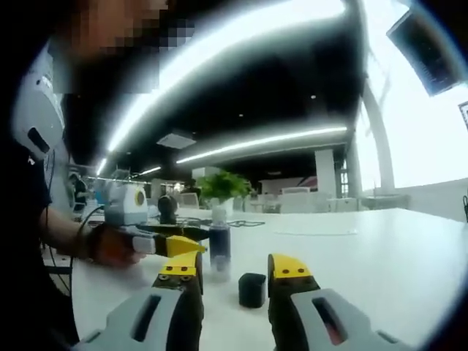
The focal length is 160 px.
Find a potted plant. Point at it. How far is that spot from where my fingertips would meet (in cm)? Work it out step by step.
Where the fingertips would meet: pixel (253, 244), depth ≈ 12.8 cm
Potted plant: pixel (221, 186), depth ≈ 96.2 cm
Ahead = object depth - fingertip depth = 96.2 - 12.8 = 83.4 cm
Right of the fingertips ≈ -12.9 cm
Down from the fingertips ≈ -1.8 cm
Total distance = √(ahead² + right² + down²) = √(83.4² + (-12.9)² + (-1.8)²) = 84.4 cm
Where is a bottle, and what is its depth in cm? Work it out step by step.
Pixel: (220, 230)
Edge pixels: (209, 244), (230, 244)
Span in the image = 230 - 209 = 21 px
Physical span ≈ 3.0 cm
Depth = focal length · physical span / span in the image = 160 · 3.0 / 21 = 22.9 cm
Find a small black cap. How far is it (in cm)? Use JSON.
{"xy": [252, 284], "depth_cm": 14.7}
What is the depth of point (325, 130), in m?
3.37
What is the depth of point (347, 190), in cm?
439.9
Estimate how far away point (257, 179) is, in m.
5.23
